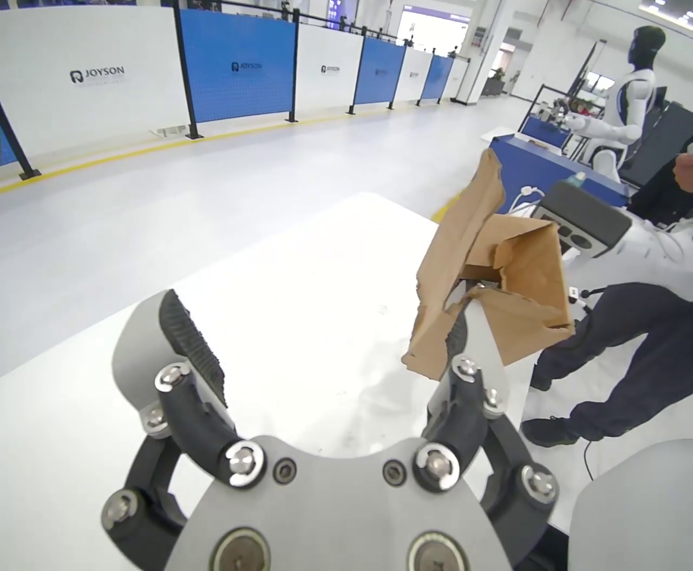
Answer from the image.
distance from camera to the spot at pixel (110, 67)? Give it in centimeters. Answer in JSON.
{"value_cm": 173}

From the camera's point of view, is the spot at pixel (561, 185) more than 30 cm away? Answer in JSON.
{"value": false}

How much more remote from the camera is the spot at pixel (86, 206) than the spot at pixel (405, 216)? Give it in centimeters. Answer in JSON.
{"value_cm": 80}

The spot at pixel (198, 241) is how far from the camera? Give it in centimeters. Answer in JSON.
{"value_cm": 152}

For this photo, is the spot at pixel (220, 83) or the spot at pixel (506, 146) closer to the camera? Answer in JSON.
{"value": "spot at pixel (506, 146)"}

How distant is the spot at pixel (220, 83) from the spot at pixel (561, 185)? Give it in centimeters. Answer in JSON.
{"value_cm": 326}

